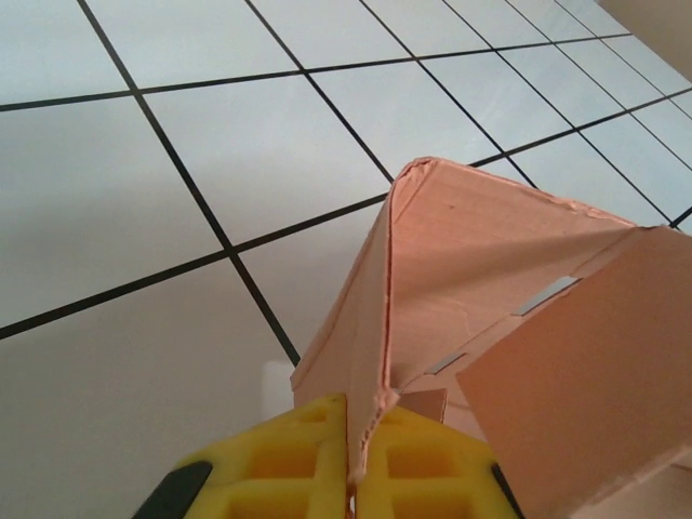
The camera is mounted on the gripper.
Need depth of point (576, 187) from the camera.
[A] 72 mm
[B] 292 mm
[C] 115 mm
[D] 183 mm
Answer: [B]
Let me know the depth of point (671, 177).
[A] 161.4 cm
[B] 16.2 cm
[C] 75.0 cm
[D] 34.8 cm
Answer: [D]
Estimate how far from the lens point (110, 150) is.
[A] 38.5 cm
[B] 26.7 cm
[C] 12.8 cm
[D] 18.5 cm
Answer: [D]
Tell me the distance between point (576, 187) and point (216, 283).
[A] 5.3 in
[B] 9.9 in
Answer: [B]
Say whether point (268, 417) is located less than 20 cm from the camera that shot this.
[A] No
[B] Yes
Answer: [B]
